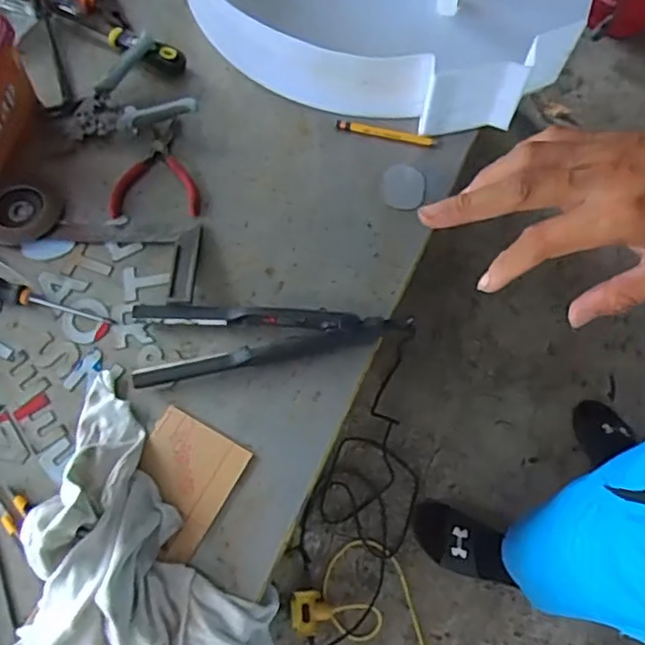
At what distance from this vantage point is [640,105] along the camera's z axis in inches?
70.60

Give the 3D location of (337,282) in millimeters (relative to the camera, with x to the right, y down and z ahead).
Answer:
(17, -45, 718)

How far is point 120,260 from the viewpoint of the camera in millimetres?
722

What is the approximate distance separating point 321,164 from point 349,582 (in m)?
0.91

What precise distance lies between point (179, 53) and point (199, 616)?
0.66 meters

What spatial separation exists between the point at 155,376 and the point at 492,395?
0.98 metres

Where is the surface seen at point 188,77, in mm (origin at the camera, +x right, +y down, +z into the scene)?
(-175, -319, 818)

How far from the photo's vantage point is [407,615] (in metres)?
1.29

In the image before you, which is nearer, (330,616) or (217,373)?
(217,373)

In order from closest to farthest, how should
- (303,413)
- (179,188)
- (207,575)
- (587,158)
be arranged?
(587,158) → (207,575) → (303,413) → (179,188)

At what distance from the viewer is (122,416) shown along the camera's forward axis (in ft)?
2.15

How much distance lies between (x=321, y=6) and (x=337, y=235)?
1.500ft

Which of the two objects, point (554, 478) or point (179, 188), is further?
point (554, 478)

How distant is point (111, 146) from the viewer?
77.5 cm

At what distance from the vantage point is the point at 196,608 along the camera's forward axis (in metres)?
0.58

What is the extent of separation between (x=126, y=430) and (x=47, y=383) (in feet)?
0.34

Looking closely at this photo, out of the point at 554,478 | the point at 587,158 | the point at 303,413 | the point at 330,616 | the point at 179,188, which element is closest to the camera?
the point at 587,158

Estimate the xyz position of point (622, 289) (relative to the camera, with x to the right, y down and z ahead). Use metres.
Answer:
(0.172, -0.019, 0.360)

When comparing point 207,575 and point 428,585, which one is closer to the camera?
point 207,575

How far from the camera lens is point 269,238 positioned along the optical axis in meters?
0.74

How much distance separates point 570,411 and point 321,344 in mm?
974

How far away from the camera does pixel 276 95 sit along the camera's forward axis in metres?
0.81

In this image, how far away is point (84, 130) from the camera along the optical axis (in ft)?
2.54
